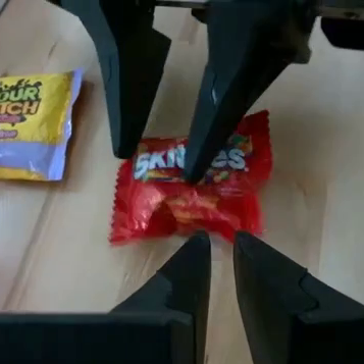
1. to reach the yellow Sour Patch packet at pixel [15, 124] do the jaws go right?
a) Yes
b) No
b
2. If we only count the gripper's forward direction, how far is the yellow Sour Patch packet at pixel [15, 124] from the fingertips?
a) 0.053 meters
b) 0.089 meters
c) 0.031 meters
b
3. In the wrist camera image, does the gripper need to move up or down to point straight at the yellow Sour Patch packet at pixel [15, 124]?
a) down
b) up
b
